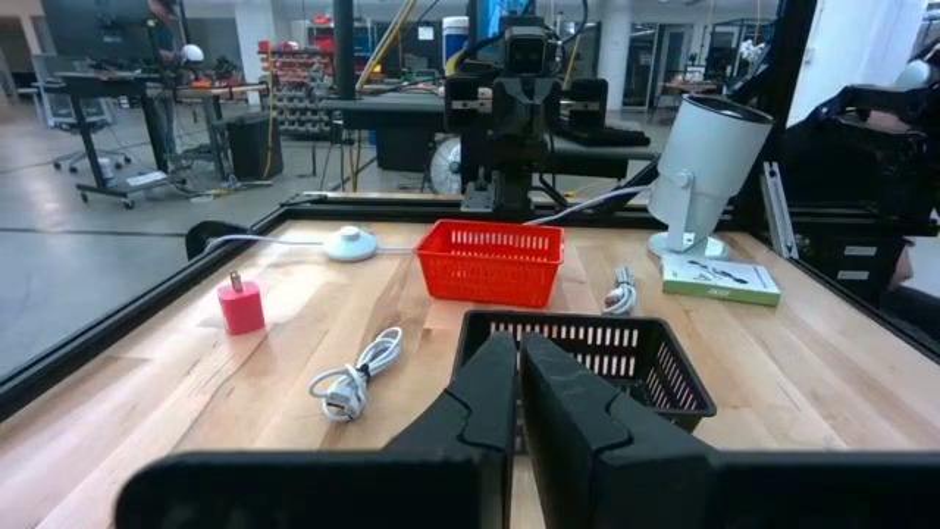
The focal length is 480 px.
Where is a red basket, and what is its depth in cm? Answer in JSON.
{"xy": [491, 262], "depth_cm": 49.2}
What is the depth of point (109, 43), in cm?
301.5
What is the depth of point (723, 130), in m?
0.544
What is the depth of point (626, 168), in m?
0.843
